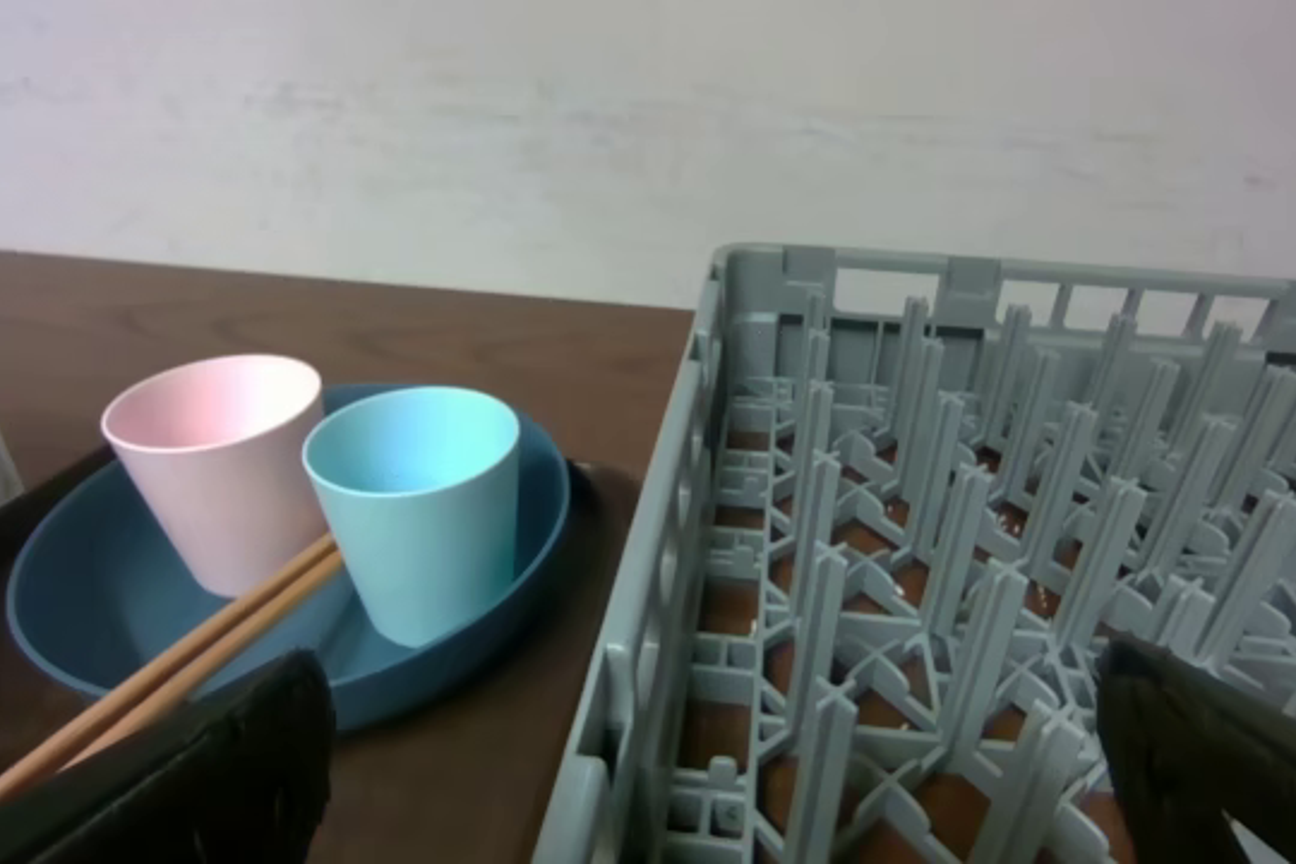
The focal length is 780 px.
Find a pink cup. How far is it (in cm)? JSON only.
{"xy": [250, 394], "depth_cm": 32.9}
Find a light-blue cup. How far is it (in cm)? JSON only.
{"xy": [409, 457], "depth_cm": 31.5}
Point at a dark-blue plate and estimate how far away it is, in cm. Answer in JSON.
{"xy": [106, 596], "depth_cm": 30.5}
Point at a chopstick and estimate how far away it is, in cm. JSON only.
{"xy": [202, 651], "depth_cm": 24.4}
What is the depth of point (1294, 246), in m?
0.522
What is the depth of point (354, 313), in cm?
59.3
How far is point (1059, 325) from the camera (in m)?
0.442
